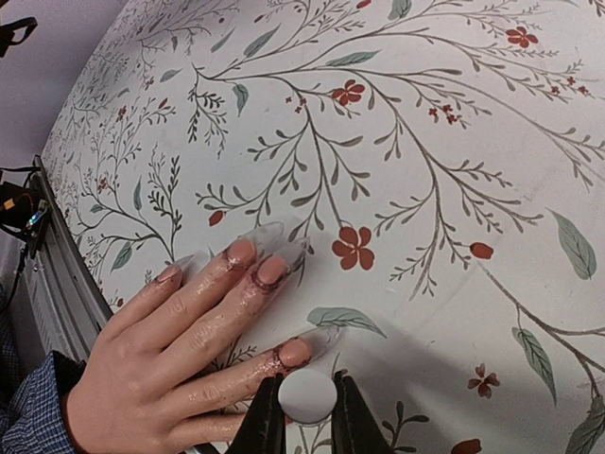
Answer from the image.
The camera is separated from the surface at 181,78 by 22.7 cm.
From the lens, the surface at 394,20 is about 14.0 cm away.
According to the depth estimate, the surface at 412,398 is 9.8 cm from the camera.
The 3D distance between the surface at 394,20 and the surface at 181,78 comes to 17.0 cm.
